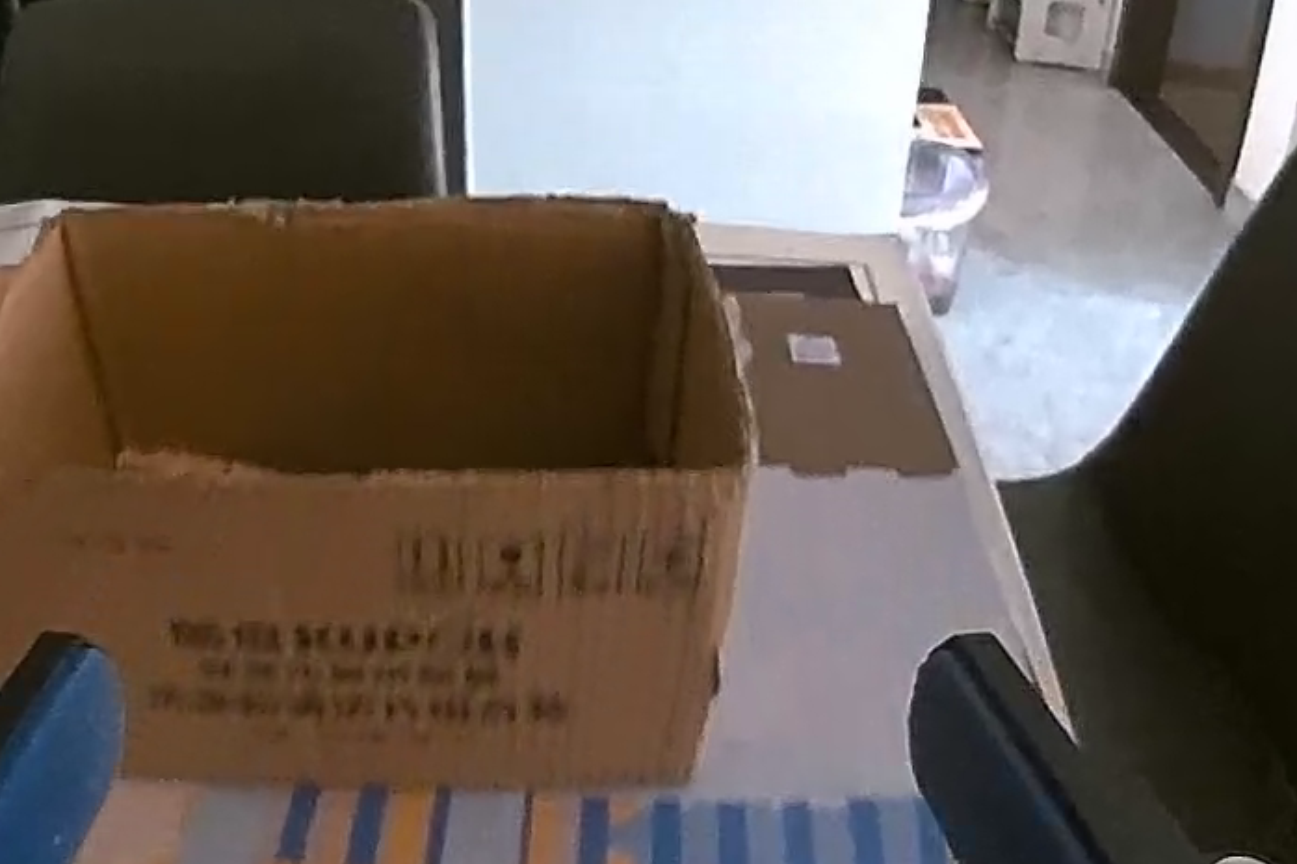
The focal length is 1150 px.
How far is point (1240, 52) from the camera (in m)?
2.841
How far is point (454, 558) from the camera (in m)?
0.300
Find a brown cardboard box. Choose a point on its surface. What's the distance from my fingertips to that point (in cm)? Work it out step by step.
Where the fingertips would meet: at (526, 636), depth: about 12.9 cm
Brown cardboard box: at (391, 497), depth: about 28.7 cm
Forward = object depth - fingertip depth = 28.7 - 12.9 = 15.8 cm
Right of the fingertips: about -3.3 cm
Down from the fingertips: about 0.8 cm
Distance = sqrt(forward^2 + right^2 + down^2) = sqrt(15.8^2 + (-3.3)^2 + 0.8^2) = 16.2 cm
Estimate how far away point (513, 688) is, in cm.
33.3
